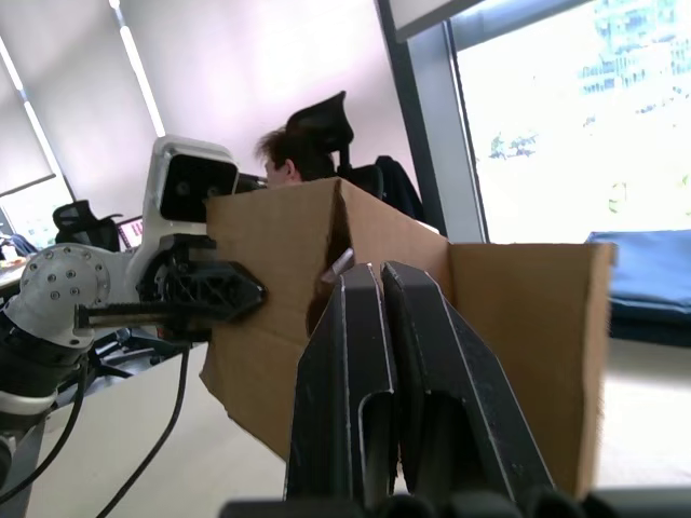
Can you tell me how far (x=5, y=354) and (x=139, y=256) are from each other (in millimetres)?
116

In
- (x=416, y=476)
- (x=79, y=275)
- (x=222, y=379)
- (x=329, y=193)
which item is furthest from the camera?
(x=79, y=275)

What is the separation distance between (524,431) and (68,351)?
310mm

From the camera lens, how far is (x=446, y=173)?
1.085m

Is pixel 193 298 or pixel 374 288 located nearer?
pixel 374 288

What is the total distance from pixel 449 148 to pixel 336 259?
1.013 meters

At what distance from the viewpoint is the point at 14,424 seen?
0.890 ft

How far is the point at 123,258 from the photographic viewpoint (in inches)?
11.63

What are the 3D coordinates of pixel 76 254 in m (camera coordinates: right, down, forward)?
(-0.181, -0.002, 0.279)

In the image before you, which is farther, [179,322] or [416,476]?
[179,322]

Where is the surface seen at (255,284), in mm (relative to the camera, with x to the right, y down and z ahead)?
(-38, 11, 177)

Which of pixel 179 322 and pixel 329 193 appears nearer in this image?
pixel 329 193

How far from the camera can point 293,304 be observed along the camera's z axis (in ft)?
0.513

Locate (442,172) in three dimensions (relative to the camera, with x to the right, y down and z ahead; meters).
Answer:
(0.245, -0.218, 1.080)

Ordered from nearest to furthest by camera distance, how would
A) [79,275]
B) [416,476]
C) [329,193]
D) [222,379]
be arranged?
[416,476]
[329,193]
[222,379]
[79,275]

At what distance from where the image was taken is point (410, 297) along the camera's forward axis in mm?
75

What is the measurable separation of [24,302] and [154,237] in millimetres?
107

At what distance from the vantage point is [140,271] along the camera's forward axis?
24.3cm

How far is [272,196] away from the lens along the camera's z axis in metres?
0.176

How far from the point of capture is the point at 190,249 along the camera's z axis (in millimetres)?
228

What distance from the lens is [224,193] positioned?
251 mm

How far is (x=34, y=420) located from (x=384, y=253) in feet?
0.921

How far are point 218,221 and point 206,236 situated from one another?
0.061 ft
